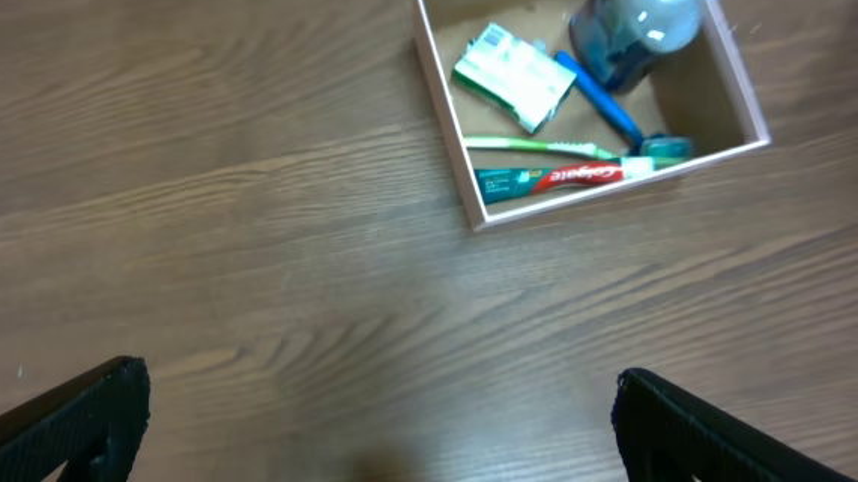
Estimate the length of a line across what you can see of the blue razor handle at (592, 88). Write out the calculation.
Actual span ≈ 10.3 cm
Endpoints: (563, 51), (639, 146)
Span in the image = sqrt((639 - 563)^2 + (146 - 51)^2) = 122 px
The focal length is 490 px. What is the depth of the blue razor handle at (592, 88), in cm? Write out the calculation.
Depth = focal length * actual span / span in the image = 490 * 10.3 / 122 = 41.4 cm
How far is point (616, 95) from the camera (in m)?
0.421
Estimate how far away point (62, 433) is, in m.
0.071
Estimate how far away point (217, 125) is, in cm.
45.8
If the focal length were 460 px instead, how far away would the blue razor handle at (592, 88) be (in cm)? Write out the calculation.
Depth = focal length * actual span / span in the image = 460 * 10.3 / 122 = 38.8 cm
